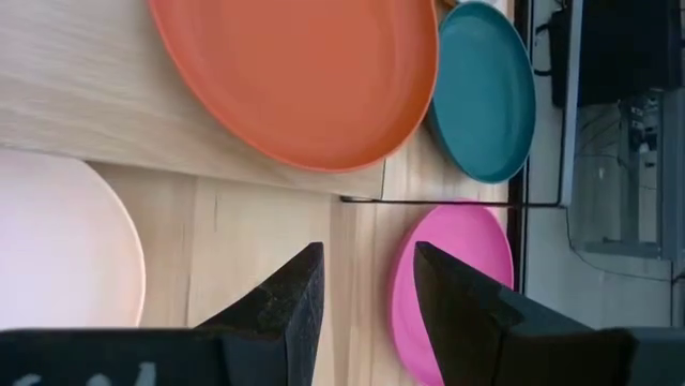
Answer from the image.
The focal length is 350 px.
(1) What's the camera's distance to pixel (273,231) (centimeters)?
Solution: 26.7 centimeters
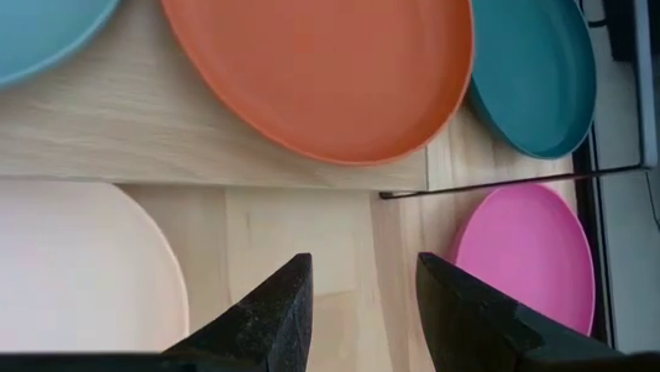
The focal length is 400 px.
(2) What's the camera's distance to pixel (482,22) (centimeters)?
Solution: 38.3 centimeters
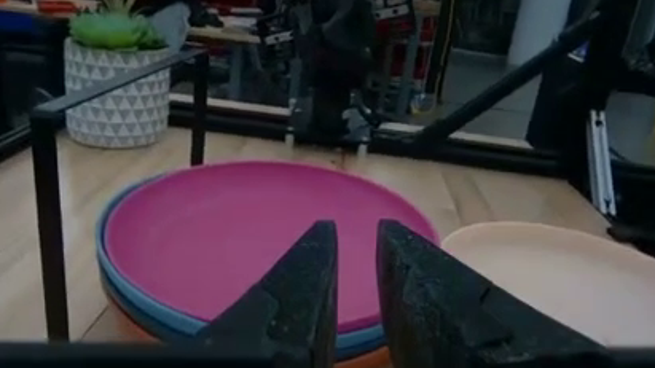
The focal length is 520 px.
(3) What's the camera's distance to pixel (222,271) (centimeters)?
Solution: 32.5 centimeters
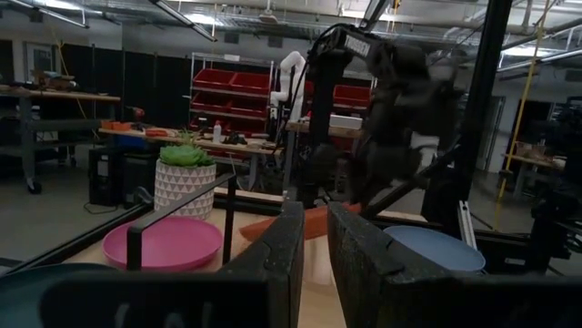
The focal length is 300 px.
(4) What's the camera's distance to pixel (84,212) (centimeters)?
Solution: 240.5 centimeters
